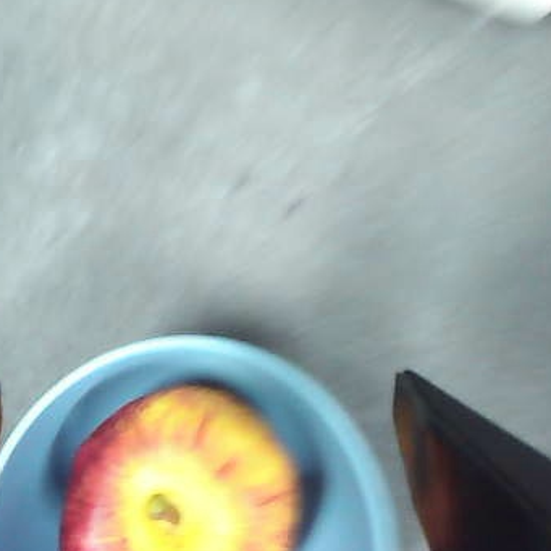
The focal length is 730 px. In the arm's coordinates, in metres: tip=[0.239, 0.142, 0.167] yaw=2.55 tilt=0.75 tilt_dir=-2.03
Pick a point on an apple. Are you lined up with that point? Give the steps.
Apple: at (176, 514)
Where the gripper would land, going straight down: (234, 443)
Gap right in the image ~ -0.017 m
Gap up in the image ~ -0.018 m
Image right, in the arm's axes = (cos(yaw), sin(yaw)) = (cos(2.55), sin(2.55)) = (-0.830, 0.558)
Image up, in the arm's axes = (-sin(yaw), cos(yaw)) = (-0.558, -0.830)
Move = gap right * image right + gap up * image up = -0.017 * (-0.830, 0.558) + (-0.018) * (-0.558, -0.830) = (0.024, 0.005) m
New position = tip + move = (0.239, 0.142) + (0.024, 0.005) = (0.263, 0.147) m
Distance to move = sqrt(0.024**2 + 0.005**2) = 0.025 m
Lined up (within 0.02 m)? 0.025 >= 0.02, so no
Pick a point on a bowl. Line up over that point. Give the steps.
Bowl: at (356, 485)
Where the gripper would land, going straight down: (234, 443)
Gap right in the image ~ 0.036 m
Gap up in the image ~ -0.010 m
Image right, in the arm's axes = (cos(yaw), sin(yaw)) = (cos(2.55), sin(2.55)) = (-0.830, 0.558)
Image up, in the arm's axes = (-sin(yaw), cos(yaw)) = (-0.558, -0.830)
Move = gap right * image right + gap up * image up = 0.036 * (-0.830, 0.558) + (-0.010) * (-0.558, -0.830) = (-0.024, 0.028) m
New position = tip + move = (0.239, 0.142) + (-0.024, 0.028) = (0.215, 0.170) m
Distance to move = sqrt((-0.024)**2 + 0.028**2) = 0.037 m
Already lined up (within 0.02 m)? 0.037 >= 0.02, so no
